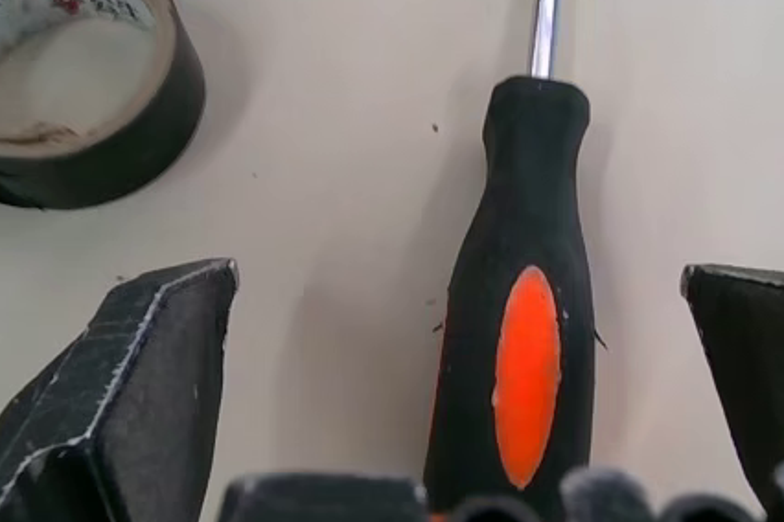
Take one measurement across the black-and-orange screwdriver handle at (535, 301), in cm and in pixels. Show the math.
True span ≈ 2.2 cm
Edge pixels: (450, 291), (591, 309)
Apparent span = √((591 − 450)² + (309 − 291)²) = 142 px
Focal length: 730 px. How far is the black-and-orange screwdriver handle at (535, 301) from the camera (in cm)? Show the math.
Depth = focal length × true span ÷ apparent span = 730 × 2.2 ÷ 142 = 11.3 cm
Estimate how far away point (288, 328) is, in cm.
13.0
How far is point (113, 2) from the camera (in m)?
0.147
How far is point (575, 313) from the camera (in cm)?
11.2
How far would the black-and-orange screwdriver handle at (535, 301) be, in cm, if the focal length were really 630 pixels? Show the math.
Depth = focal length × true span ÷ apparent span = 630 × 2.2 ÷ 142 = 9.8 cm
